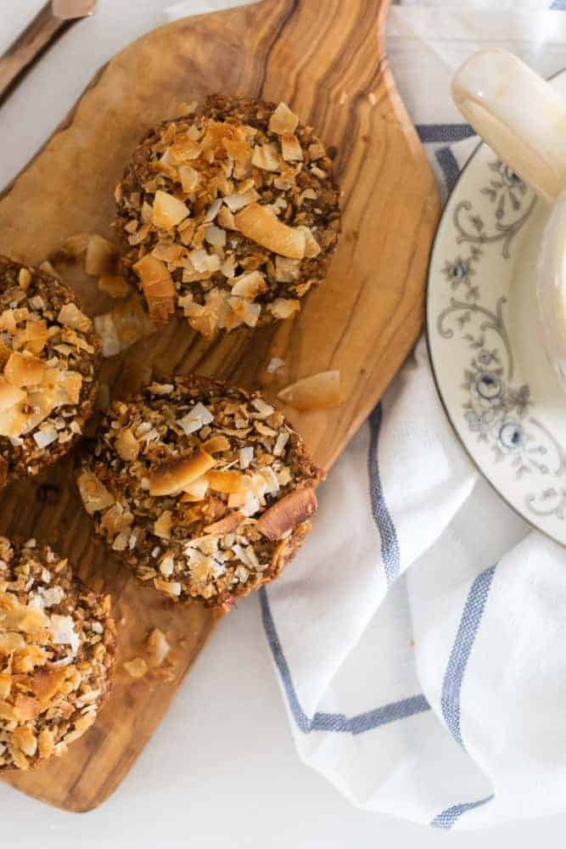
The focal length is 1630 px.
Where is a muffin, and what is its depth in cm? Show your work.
Location: (200, 488)
Edge pixels: (100, 430), (299, 546)
Size in the image = sqrt((299 - 100)^2 + (546 - 430)^2) = 230 px
True size ≈ 7.0 cm
Depth = focal length * true size / size in the image = 1630 * 7.0 / 230 = 49.6 cm
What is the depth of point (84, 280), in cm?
52.8
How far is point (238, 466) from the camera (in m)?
0.493
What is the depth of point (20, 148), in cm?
54.6
